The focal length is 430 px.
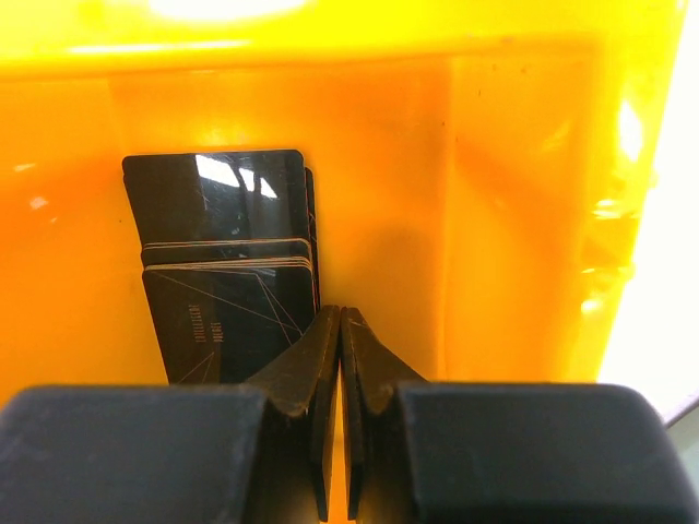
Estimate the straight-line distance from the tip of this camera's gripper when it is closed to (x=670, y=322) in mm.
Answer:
120

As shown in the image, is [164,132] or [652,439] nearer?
[652,439]

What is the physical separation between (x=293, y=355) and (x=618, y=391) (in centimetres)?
7.2

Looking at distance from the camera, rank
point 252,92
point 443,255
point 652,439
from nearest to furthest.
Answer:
point 652,439 < point 252,92 < point 443,255

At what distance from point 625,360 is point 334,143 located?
13.5 cm

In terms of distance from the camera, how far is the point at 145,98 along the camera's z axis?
122 millimetres

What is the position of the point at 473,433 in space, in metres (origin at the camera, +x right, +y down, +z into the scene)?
(0.009, 0.013, 0.031)

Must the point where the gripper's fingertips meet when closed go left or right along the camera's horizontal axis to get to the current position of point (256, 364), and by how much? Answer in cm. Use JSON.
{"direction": "left", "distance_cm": 2.9}

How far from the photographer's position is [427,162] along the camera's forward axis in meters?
0.13

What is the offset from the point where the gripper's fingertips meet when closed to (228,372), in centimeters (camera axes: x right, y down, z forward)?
(-3.9, 2.1, 0.3)

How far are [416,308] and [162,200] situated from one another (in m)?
0.09

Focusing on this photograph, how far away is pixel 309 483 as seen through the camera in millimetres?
62

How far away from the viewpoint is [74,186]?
132 millimetres

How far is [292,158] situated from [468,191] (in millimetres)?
54

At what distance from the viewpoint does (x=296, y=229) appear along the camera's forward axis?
0.13m

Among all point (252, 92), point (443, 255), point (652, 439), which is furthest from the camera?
point (443, 255)

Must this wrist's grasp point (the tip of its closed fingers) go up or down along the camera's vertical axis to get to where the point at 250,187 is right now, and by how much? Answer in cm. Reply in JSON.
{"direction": "up", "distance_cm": 4.1}

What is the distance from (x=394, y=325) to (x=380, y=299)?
0.040 feet

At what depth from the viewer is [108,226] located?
138 millimetres

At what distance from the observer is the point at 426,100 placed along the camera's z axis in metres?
0.12

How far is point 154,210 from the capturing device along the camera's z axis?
131mm

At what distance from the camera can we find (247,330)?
0.14 metres

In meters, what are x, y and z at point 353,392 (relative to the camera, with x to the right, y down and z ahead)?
(0.001, 0.023, 0.074)

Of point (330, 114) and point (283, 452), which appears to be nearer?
point (283, 452)

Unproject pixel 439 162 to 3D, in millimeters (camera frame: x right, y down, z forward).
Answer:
(28, -30, 131)

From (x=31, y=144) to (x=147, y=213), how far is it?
40 millimetres
